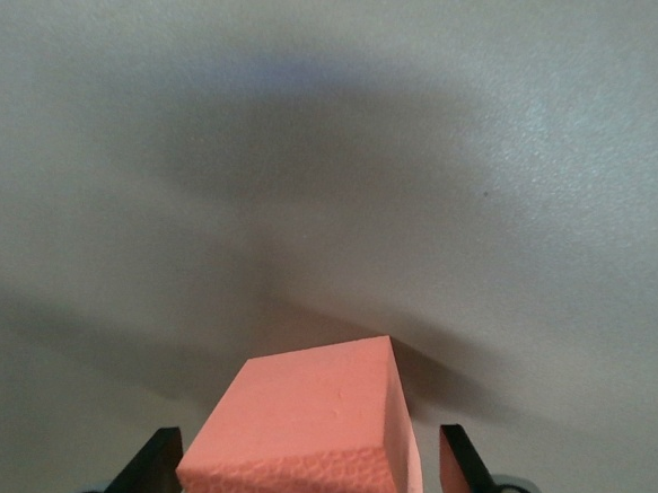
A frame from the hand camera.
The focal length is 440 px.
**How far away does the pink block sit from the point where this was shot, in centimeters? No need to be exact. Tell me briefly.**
The range from the camera to the pink block is 11 centimetres.

